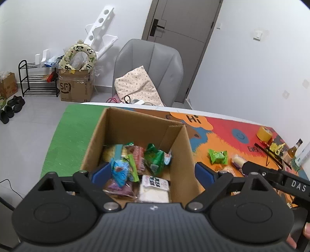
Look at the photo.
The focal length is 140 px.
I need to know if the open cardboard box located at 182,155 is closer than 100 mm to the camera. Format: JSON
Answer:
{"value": false}
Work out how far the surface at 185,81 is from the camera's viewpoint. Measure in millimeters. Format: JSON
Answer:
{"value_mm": 1974}
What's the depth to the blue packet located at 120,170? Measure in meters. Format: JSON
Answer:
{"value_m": 0.206}
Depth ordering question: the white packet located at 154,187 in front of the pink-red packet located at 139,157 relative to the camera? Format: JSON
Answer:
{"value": true}
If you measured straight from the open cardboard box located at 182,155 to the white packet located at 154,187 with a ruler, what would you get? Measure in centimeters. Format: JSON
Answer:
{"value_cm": 7.4}
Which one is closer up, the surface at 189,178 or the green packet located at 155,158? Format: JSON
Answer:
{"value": "surface at 189,178"}
